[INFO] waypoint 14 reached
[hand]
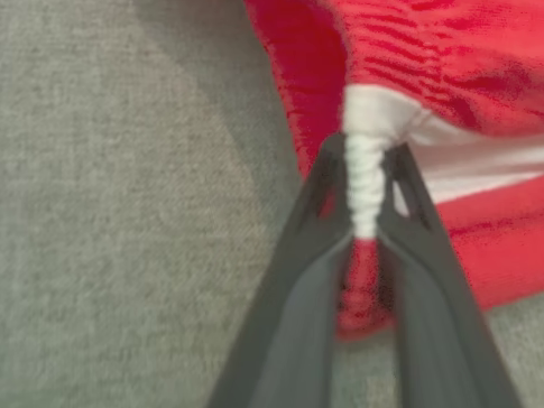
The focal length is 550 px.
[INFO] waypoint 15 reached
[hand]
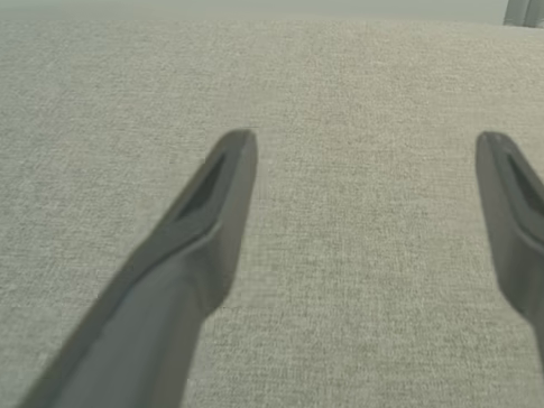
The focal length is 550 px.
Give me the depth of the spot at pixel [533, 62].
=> 37.2 centimetres
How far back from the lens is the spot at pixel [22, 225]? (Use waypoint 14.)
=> 11.5 centimetres
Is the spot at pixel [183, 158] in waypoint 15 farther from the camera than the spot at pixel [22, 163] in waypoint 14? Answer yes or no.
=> Yes
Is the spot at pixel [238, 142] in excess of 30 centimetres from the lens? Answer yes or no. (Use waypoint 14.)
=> No
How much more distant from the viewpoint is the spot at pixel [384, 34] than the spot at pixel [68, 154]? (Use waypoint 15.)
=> 11.3 centimetres
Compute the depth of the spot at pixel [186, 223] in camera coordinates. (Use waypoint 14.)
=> 12.0 centimetres
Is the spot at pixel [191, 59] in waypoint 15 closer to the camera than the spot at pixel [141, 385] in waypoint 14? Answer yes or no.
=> No
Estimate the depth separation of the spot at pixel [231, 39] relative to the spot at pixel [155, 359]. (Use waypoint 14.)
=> 3.5 centimetres
